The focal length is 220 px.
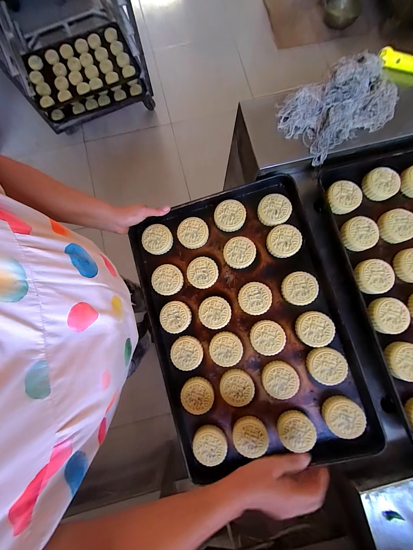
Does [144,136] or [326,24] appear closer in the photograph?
[144,136]

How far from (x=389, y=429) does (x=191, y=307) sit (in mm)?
485

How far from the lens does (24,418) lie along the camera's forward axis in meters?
0.177

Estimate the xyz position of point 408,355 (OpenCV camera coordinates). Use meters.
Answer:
(0.392, 0.158, 0.430)

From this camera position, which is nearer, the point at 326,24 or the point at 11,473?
the point at 11,473

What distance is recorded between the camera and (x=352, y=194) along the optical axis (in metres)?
0.481

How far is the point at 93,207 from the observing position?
1.360 feet

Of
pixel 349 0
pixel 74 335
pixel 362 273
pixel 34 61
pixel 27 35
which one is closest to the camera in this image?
pixel 74 335

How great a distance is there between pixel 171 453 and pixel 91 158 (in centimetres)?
189.5

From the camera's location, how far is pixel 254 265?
19.87 inches

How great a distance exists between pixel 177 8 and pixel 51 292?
8.748 feet

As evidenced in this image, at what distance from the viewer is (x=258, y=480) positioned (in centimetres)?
32.6

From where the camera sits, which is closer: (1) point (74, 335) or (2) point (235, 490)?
(1) point (74, 335)

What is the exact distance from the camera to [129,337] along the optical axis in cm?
35.5

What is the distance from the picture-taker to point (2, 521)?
0.153 m

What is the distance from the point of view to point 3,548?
0.491 ft

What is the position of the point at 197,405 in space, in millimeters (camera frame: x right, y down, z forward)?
(-21, 281, 459)

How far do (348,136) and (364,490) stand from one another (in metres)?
0.688

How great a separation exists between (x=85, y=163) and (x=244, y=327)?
1.686 m

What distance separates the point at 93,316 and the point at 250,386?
0.353 metres

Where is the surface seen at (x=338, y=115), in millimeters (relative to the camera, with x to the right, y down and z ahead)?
(276, -334, 469)

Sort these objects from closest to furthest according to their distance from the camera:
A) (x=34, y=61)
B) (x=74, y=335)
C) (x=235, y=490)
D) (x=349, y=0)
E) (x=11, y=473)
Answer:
(x=11, y=473) < (x=74, y=335) < (x=235, y=490) < (x=34, y=61) < (x=349, y=0)

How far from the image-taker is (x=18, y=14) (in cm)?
144.8
